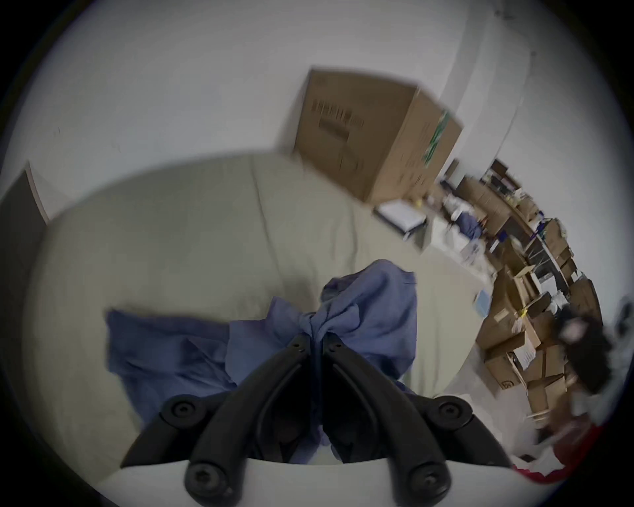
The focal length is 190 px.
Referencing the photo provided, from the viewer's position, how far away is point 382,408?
0.045 m

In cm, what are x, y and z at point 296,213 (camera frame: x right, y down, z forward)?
(-5.9, -11.6, 52.2)

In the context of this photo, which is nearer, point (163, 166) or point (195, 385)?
point (195, 385)

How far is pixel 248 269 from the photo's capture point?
36.2 cm

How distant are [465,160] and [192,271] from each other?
309.1 centimetres

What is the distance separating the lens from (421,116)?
440 millimetres

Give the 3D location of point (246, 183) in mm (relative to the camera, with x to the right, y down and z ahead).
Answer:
(-240, -242, 577)

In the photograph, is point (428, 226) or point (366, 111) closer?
point (366, 111)

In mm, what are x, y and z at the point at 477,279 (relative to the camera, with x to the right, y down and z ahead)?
(568, 89, 501)

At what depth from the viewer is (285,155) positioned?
82.5 centimetres

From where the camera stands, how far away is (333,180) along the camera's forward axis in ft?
2.455

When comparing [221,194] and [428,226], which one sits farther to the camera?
[428,226]

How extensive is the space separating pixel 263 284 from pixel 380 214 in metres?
0.487

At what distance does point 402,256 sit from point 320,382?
51.0 cm

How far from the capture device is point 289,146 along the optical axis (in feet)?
3.083

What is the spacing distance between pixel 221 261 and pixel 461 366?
0.620 metres

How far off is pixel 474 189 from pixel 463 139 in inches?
55.19

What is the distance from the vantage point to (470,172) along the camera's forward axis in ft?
6.255

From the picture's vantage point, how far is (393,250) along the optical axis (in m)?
0.530

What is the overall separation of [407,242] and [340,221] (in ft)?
0.792

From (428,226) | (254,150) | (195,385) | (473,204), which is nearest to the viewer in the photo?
(195,385)

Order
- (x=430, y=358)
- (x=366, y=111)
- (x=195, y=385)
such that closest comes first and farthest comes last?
(x=195, y=385)
(x=430, y=358)
(x=366, y=111)

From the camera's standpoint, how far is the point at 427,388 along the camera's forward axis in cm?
27.6
